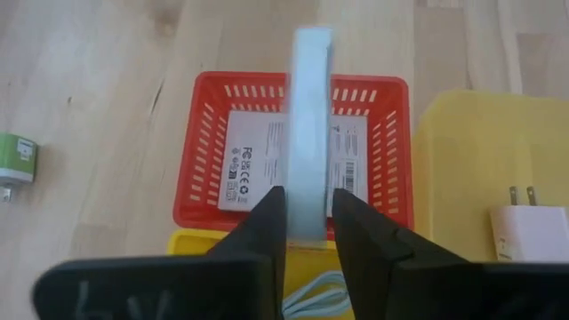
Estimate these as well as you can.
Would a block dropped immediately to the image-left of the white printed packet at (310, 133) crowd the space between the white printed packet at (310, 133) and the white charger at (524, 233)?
no
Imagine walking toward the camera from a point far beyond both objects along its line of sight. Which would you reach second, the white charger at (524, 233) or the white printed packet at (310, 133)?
the white printed packet
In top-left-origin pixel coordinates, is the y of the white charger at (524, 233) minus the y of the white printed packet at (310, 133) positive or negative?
positive
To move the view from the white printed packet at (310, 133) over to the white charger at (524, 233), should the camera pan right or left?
right
